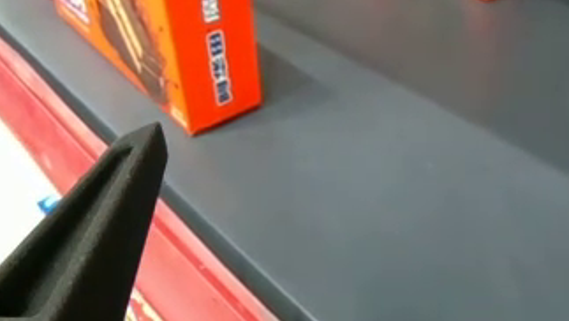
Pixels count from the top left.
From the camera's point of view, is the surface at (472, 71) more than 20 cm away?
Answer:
yes
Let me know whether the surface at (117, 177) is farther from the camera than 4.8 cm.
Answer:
yes
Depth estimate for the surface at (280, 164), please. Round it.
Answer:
approximately 27 cm
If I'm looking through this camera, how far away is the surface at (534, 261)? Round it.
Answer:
approximately 23 cm
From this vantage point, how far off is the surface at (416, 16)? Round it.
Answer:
approximately 37 cm
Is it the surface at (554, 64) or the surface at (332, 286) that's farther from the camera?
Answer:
the surface at (554, 64)
